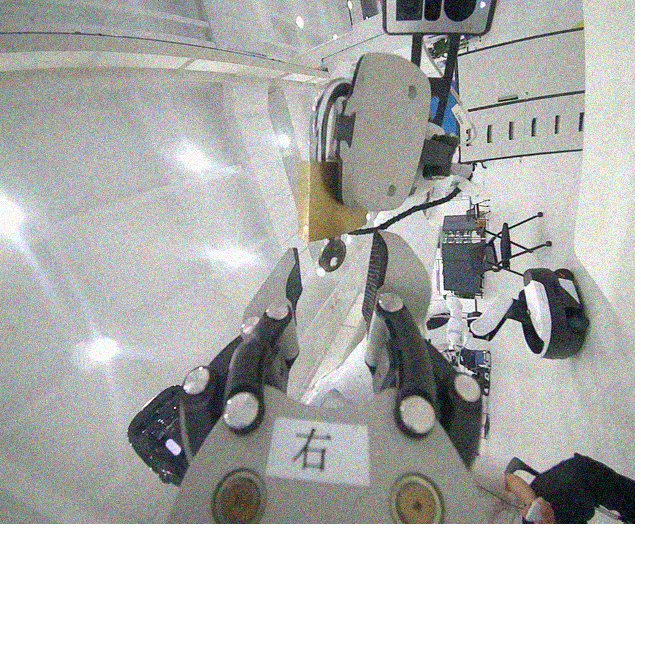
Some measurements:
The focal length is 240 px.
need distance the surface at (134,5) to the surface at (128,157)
~2.31 metres

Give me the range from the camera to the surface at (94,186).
~3.25 metres

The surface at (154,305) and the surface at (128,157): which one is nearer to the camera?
the surface at (128,157)

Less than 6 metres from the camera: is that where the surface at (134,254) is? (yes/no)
yes

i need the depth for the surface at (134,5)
~3.12 metres

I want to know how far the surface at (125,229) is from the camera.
~3.66 metres

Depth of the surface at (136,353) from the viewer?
~4.01 metres

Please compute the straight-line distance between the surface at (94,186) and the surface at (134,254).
~1.17 metres

